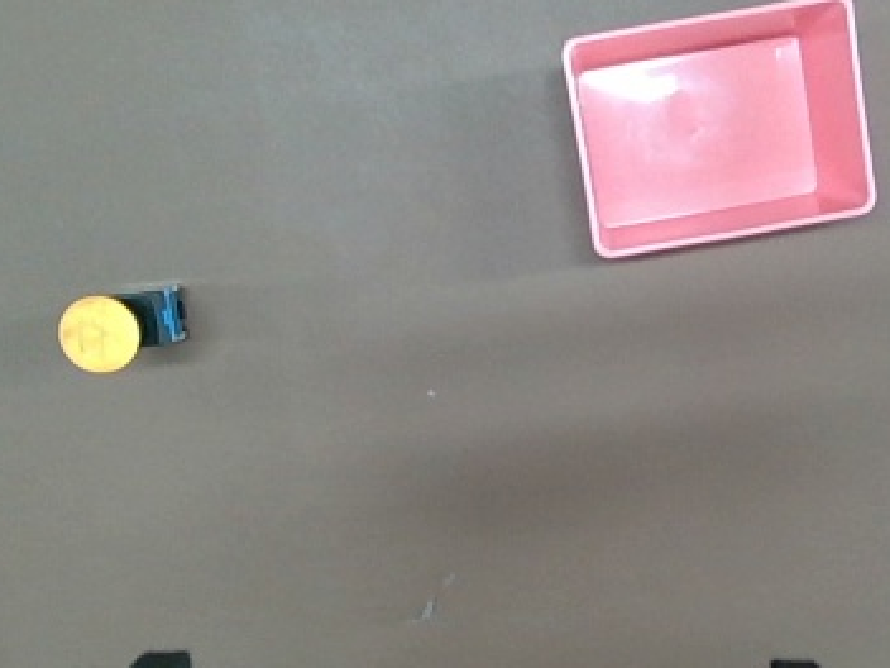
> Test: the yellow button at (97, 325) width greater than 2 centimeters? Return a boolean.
True
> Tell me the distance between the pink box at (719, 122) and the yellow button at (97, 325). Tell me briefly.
Somewhere around 34 centimeters.
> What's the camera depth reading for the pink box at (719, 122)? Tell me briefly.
I'd say 55 centimeters.
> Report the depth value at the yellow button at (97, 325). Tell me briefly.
Its depth is about 48 centimeters.
